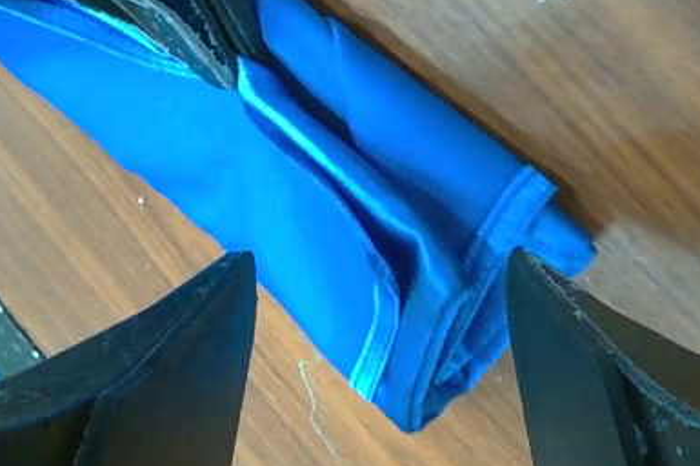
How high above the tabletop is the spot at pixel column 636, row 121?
The spot at pixel column 636, row 121 is 0.0 centimeters above the tabletop.
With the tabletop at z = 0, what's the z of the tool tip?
The tool tip's height over the tabletop is 4.4 centimeters.
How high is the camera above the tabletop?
The camera is 15.0 centimeters above the tabletop.
